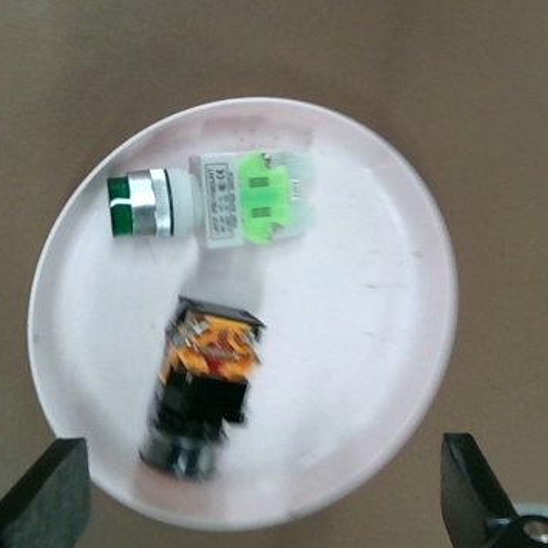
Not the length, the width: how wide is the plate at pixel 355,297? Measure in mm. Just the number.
188

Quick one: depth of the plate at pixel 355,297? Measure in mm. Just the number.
284

